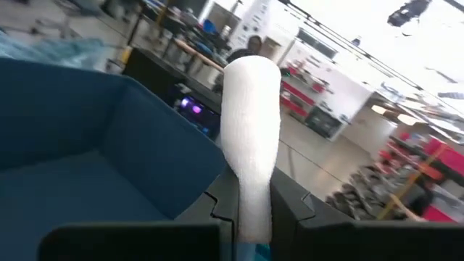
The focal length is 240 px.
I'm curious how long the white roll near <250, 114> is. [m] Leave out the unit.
0.075
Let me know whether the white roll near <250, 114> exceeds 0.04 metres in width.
no
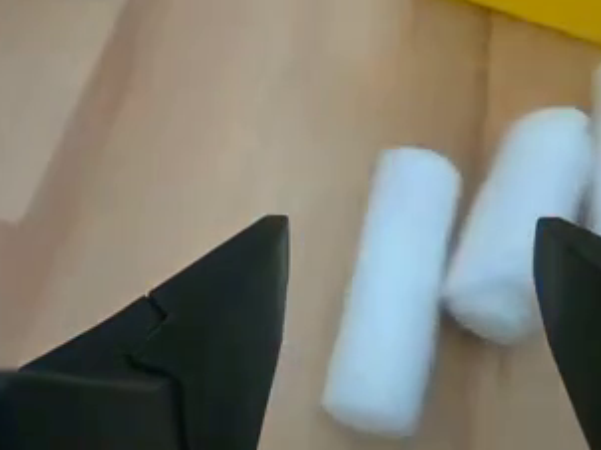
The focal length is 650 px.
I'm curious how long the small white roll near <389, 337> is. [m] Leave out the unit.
0.081
